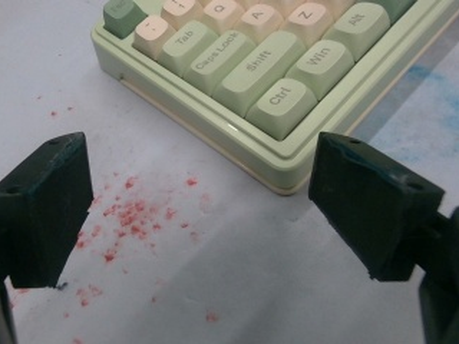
Prompt: Check whether the width of the Ctrl key @ x=283, y=106 is under 1 cm.
Response: no

Prompt: Can you tell how far the Ctrl key @ x=283, y=106 is from the camera in cm? Just the number.
Response: 11.5

Prompt: What's the camera depth reading for the keyboard @ x=268, y=72 in cm? Just the number.
Response: 12.4

